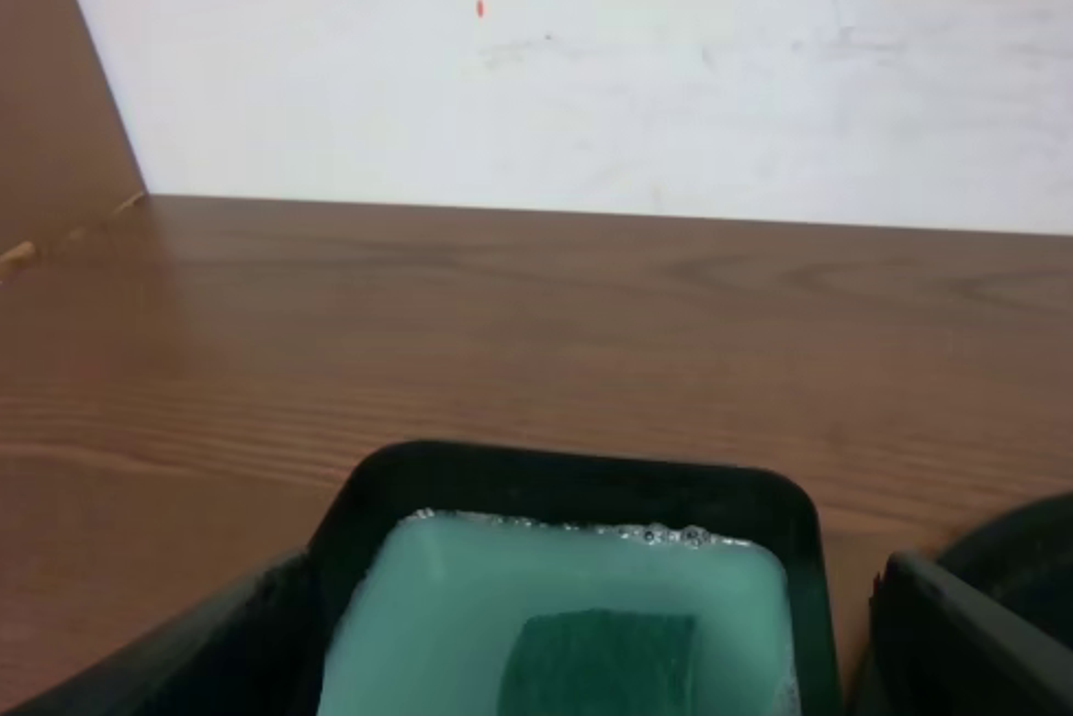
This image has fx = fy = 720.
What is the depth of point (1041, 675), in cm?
6.3
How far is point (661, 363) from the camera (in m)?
0.428
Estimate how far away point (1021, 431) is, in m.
0.371
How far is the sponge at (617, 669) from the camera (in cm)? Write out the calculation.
Physical span: about 6.1 cm
Opposite edges: (505, 669), (692, 669)
Span in pixels = 692 - 505 = 187 px
Distance from the camera = focal length * physical span / span in pixels = 720 * 6.1 / 187 = 23.5 cm
